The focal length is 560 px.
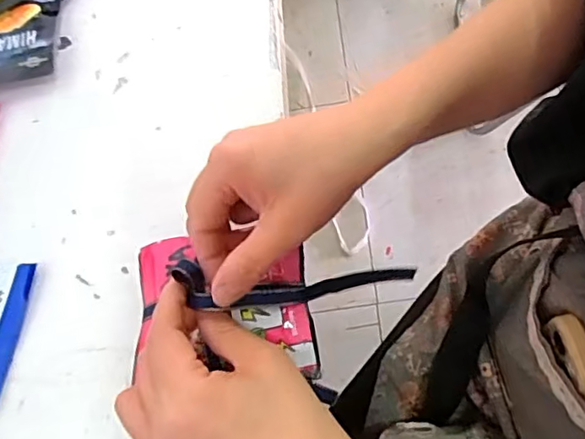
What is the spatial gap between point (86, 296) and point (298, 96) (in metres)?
0.986

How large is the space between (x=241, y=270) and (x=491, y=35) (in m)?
0.198

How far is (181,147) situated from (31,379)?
0.554 feet

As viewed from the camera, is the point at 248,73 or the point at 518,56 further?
the point at 248,73

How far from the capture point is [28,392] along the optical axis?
0.364 metres

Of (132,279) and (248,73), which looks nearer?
(132,279)

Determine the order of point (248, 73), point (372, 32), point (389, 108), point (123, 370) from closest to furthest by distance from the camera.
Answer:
point (389, 108), point (123, 370), point (248, 73), point (372, 32)

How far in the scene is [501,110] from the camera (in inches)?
13.26

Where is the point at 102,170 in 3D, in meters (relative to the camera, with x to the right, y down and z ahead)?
(-0.134, -0.038, 0.411)

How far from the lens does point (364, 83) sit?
1.257 metres

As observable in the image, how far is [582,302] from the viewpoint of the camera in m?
0.363

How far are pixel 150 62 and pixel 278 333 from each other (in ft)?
0.812

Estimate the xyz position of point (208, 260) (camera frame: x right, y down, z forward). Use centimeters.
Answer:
(-4.2, 1.9, 30.1)

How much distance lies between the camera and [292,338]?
31.1 centimetres

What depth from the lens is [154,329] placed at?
0.282m

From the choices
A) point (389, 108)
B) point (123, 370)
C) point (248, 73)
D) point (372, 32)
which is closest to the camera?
point (389, 108)

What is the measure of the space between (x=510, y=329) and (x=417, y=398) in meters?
0.119

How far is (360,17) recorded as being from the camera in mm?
1329

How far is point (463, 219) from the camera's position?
107.6 centimetres

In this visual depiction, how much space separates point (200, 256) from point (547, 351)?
23.7 centimetres

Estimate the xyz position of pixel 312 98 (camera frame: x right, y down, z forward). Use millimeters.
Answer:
(50, -286, 1275)

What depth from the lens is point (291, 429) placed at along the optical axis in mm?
265

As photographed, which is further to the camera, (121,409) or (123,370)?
(123,370)
